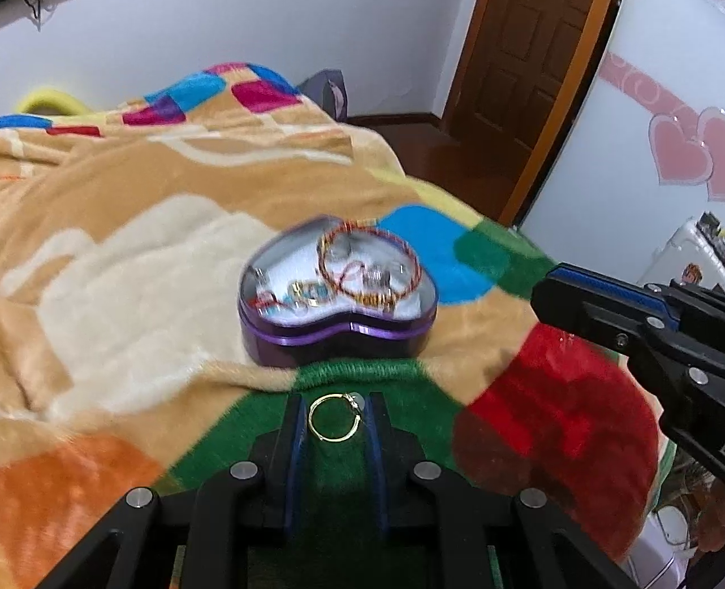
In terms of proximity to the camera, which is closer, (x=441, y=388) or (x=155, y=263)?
(x=441, y=388)

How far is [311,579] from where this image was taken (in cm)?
10.0

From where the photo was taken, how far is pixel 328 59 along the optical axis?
4.390ft

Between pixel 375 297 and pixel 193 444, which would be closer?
pixel 193 444

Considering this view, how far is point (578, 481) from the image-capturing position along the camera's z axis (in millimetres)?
143

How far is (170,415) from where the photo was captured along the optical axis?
0.14 metres

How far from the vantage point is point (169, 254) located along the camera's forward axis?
0.21 meters

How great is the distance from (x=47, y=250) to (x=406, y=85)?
78.64 inches

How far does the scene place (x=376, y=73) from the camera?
1.55 metres

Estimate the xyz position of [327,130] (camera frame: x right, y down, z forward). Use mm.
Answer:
(-51, -255, 496)

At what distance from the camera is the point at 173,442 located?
5.10 inches

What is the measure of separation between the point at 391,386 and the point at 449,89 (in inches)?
85.27

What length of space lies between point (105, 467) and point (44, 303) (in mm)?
130

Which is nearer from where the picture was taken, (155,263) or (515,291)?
(155,263)

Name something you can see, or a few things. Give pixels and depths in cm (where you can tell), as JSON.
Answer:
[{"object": "brown door", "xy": [534, 54], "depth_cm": 128.1}, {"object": "gold ring", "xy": [334, 418]}, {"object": "red-gold bracelet", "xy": [371, 265]}, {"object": "purple heart-shaped tin", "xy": [336, 314], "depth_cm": 15.5}, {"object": "patchwork fleece blanket", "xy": [81, 270], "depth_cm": 18.2}]

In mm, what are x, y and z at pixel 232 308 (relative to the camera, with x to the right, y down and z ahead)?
(-75, 8, 191)

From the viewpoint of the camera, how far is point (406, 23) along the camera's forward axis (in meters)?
1.38

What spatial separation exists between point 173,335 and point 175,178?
5.81 inches
